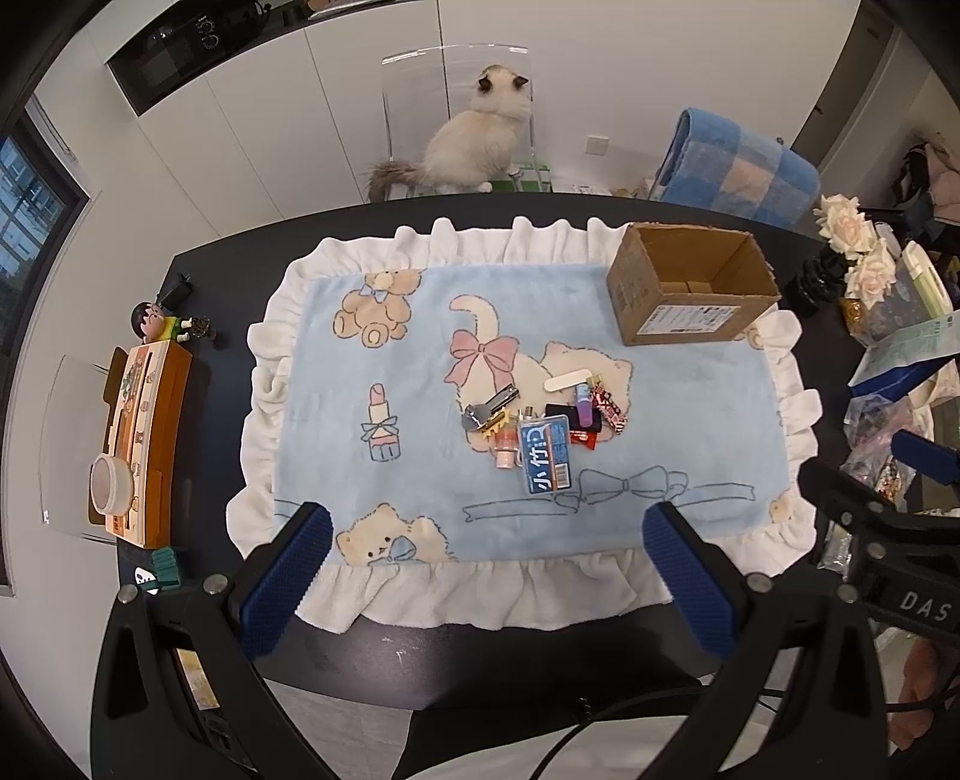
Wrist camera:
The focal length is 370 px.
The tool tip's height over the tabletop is 29.6 cm.
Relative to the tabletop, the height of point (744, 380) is 0.0 cm.
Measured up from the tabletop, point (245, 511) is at 2.6 cm.
